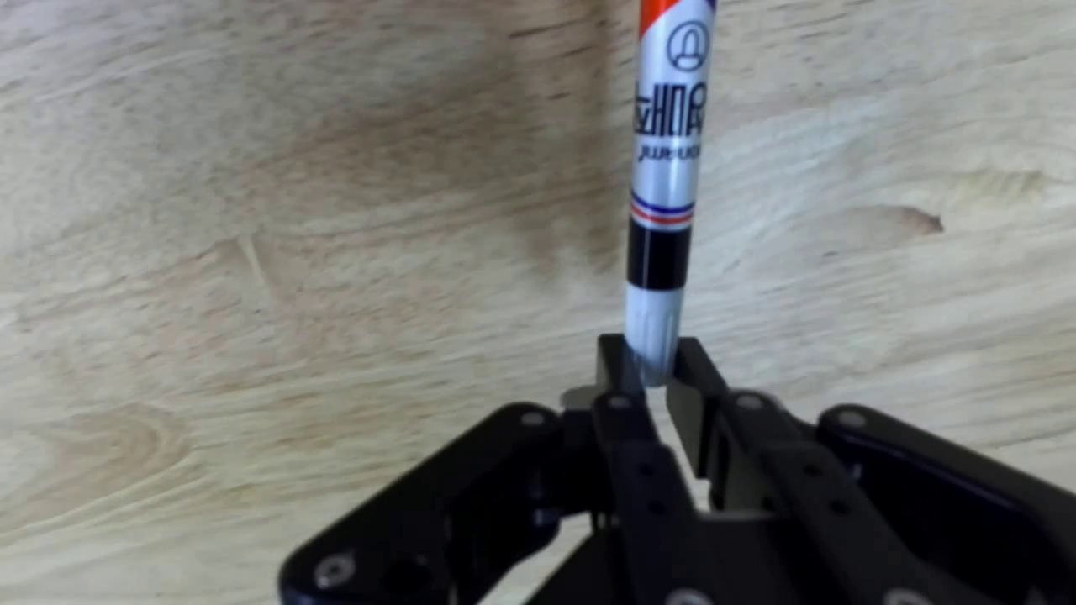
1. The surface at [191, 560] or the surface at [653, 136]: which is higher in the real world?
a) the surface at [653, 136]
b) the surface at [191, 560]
a
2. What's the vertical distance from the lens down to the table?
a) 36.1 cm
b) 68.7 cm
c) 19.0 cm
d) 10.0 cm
c
